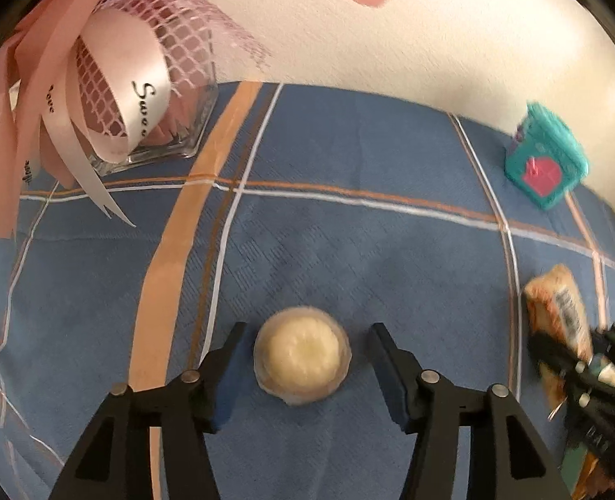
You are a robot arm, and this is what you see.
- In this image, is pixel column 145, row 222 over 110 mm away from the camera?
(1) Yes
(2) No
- 1
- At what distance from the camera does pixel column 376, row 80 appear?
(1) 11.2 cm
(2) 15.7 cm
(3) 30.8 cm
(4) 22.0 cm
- 4
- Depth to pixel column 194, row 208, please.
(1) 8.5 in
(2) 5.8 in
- 2
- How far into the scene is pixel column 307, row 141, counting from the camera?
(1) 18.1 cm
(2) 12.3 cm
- 1
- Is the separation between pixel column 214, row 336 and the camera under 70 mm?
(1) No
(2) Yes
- 1
